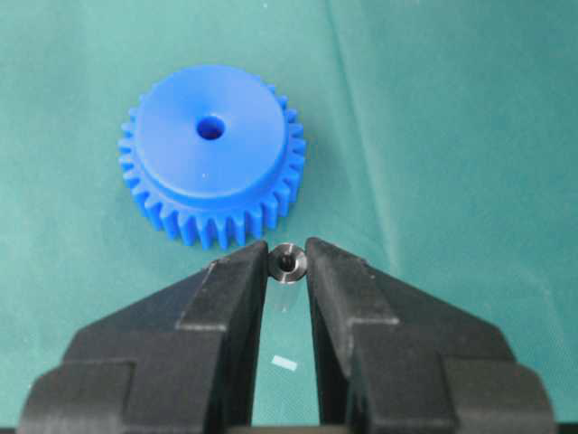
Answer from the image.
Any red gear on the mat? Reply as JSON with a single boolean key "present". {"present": false}
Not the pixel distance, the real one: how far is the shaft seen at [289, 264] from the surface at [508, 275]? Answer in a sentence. As the crow flies, the shaft seen at [289, 264] to the surface at [508, 275] is 16.5 cm.
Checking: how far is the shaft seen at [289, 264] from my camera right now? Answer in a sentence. Measured from the camera, the shaft seen at [289, 264] is 16.7 cm away.
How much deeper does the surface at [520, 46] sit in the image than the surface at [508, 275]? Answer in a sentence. The surface at [520, 46] is farther from the camera than the surface at [508, 275] by 4.4 cm.
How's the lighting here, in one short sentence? The scene is evenly lit, with only soft shadows.
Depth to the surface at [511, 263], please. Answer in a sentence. Judging by eye, the surface at [511, 263] is 29.2 cm from the camera.
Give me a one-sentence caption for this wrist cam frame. A blue toothed gear lies on a green surface beside a small grey round-ended part between two black gripper fingers.
